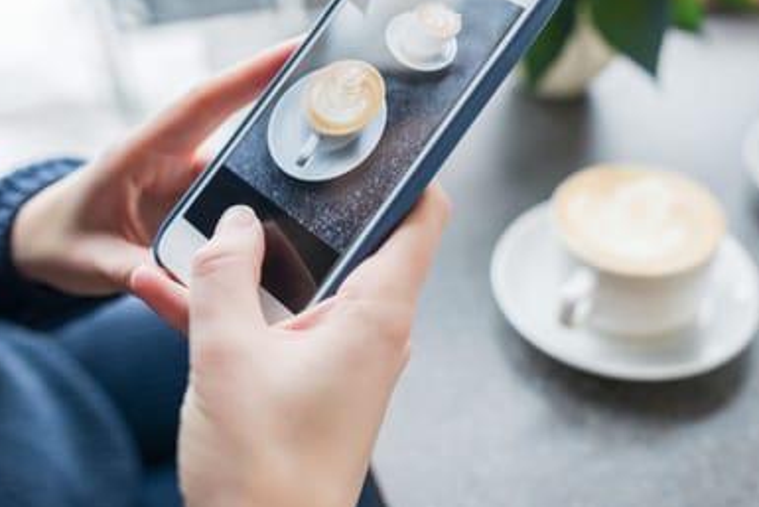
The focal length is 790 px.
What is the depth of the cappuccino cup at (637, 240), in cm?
45.1
